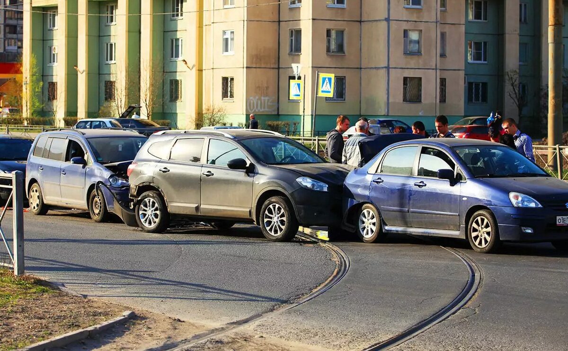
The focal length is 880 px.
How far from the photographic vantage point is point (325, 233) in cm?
1516

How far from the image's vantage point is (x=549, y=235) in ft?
38.0

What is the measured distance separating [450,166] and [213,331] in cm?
602

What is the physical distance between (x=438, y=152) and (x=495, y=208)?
1.51 m

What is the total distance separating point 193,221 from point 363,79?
38.6 metres

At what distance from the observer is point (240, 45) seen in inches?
2094

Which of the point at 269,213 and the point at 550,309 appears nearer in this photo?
the point at 550,309

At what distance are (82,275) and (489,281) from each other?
477cm

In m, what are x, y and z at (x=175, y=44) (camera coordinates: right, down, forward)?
(-7.76, -9.35, 63.19)

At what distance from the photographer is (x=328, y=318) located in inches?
320

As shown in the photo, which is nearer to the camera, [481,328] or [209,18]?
[481,328]

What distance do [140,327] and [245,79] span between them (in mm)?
45975

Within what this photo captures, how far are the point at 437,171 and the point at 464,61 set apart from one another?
43.6 metres

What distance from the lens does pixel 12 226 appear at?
52.4 feet

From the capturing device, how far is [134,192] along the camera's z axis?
50.8 feet

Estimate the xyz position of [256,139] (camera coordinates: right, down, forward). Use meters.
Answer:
(-0.45, -0.60, 14.67)

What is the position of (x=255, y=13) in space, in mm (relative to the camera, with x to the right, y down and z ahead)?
(-1721, -9684, 53125)

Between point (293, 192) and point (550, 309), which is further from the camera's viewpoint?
point (293, 192)

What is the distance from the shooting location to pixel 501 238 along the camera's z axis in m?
11.8

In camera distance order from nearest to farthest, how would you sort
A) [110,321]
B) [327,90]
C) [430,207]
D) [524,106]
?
[110,321] → [430,207] → [327,90] → [524,106]

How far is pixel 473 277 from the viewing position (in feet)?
33.6

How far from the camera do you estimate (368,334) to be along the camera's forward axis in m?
7.46

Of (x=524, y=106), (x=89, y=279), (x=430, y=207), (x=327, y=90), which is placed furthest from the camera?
(x=524, y=106)
